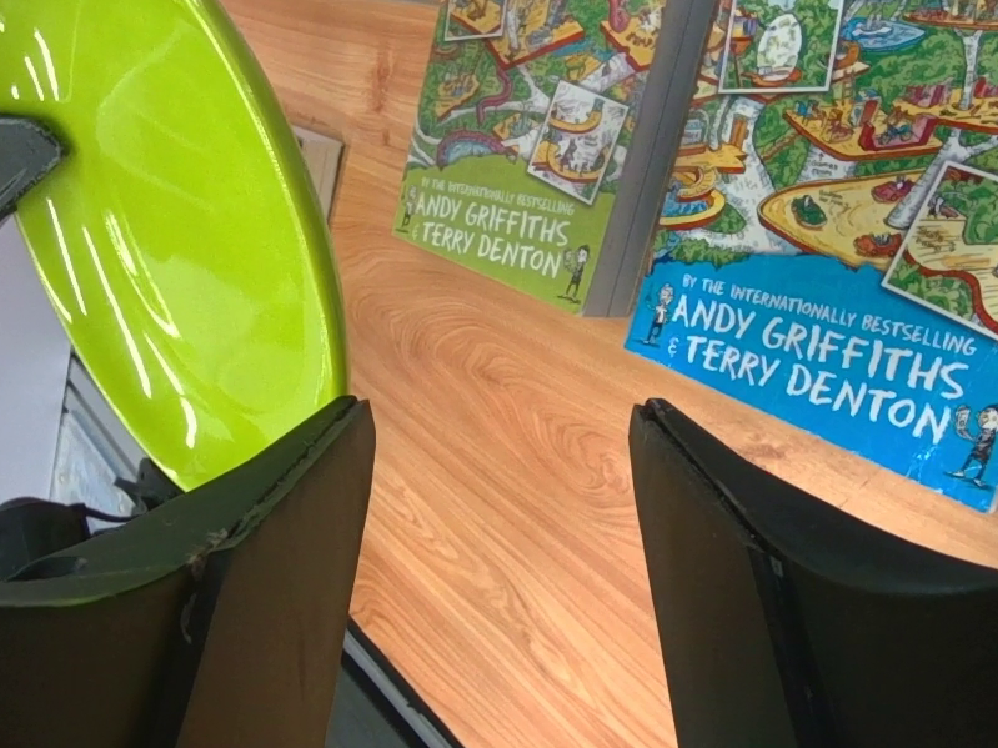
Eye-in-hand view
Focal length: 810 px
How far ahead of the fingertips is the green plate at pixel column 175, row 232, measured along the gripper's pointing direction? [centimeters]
Estimated 6.5 cm.
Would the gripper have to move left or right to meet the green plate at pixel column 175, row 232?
I'd say left.
